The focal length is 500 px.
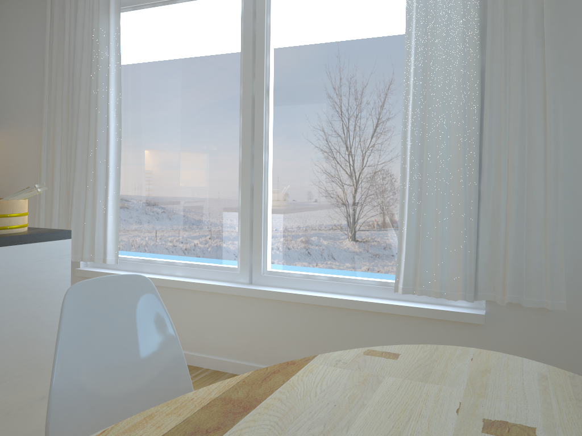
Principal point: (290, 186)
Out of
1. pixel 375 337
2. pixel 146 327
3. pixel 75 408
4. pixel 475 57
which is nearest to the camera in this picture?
pixel 75 408

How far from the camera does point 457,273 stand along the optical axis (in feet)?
7.97

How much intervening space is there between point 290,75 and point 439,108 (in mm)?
960

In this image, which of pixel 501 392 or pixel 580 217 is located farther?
pixel 580 217

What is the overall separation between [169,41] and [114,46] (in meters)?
0.38

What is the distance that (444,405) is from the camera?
1019 mm

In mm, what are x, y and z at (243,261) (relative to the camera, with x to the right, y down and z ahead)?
(-296, 473, 3139)

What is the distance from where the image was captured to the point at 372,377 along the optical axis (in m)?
1.16

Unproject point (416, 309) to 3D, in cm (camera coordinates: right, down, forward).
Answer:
(65, 63, 259)

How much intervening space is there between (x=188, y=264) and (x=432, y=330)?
1600 millimetres

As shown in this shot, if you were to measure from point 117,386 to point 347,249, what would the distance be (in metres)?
1.72

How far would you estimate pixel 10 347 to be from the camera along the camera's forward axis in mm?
1993

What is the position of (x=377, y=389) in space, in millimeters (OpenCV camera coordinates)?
(188, 441, 1093)

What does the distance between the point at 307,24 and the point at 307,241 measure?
130 cm

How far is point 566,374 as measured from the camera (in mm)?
1193

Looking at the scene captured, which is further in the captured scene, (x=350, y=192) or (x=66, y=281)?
(x=350, y=192)

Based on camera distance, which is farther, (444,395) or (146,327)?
(146,327)

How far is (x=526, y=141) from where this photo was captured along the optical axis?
7.79 feet

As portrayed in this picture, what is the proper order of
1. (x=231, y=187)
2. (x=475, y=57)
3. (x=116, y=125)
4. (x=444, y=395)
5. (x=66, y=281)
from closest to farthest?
(x=444, y=395)
(x=66, y=281)
(x=475, y=57)
(x=231, y=187)
(x=116, y=125)

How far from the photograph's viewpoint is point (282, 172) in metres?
3.07

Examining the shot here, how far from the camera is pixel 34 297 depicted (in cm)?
209

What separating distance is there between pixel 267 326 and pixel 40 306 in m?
1.32

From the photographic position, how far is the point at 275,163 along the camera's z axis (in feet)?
10.1
